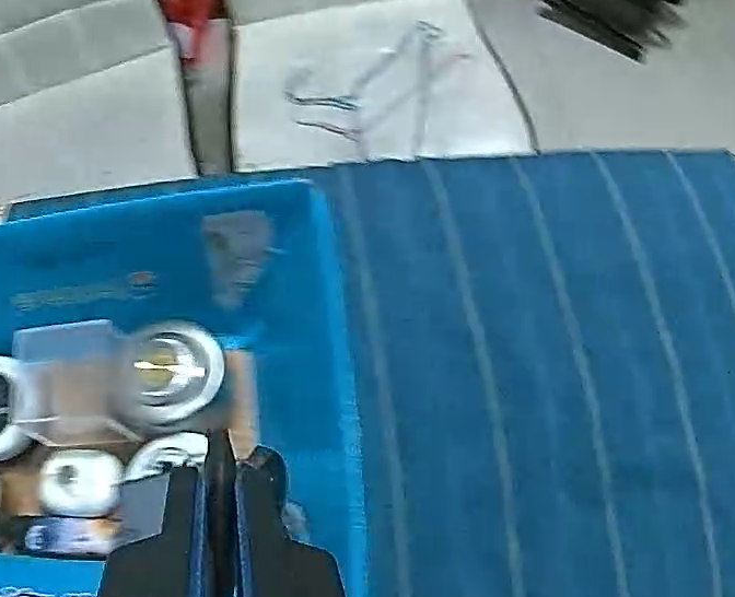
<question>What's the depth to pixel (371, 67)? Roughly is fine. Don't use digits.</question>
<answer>nine hundred eighty-eight millimetres</answer>
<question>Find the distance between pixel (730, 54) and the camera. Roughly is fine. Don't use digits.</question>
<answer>one thousand six hundred four millimetres</answer>
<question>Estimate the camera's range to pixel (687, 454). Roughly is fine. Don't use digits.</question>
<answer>three hundred ninety-nine millimetres</answer>
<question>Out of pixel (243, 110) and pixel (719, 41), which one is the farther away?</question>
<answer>pixel (719, 41)</answer>
